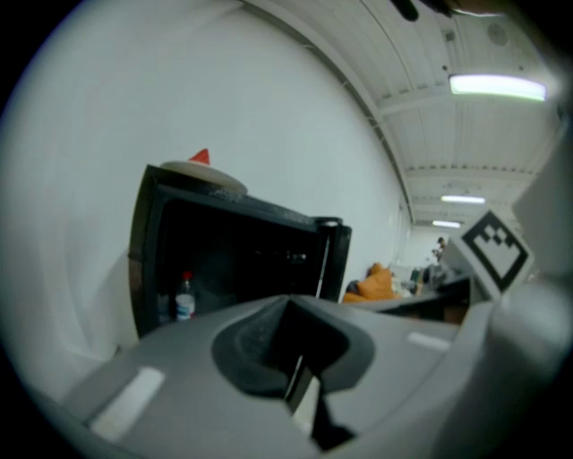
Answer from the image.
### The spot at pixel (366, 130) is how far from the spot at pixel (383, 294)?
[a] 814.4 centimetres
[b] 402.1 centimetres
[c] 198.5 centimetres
[c]

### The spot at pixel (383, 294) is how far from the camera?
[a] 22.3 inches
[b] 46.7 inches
[b]

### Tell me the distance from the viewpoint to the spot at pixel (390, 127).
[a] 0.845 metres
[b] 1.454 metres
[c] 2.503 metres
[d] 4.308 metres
[b]

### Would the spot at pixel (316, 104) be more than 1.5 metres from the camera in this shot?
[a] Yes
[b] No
[b]

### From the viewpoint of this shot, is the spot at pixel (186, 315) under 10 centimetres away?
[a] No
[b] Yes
[a]

